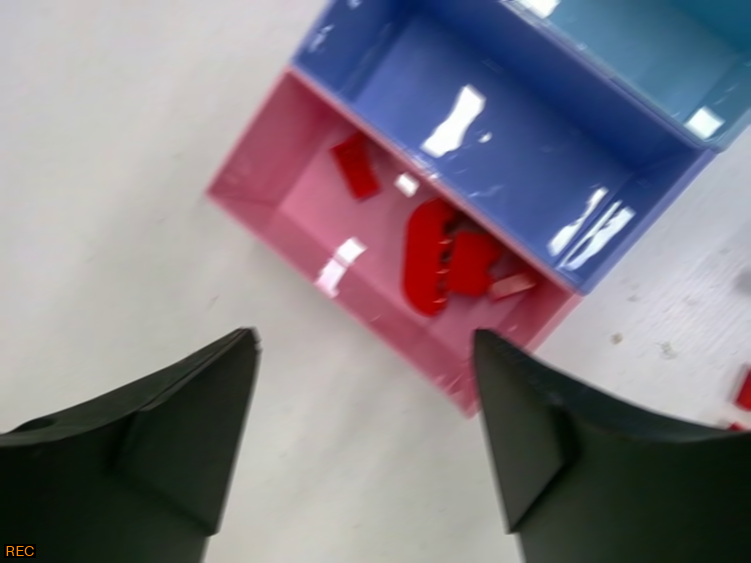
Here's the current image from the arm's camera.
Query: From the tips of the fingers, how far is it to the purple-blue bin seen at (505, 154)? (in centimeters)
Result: 16.0 cm
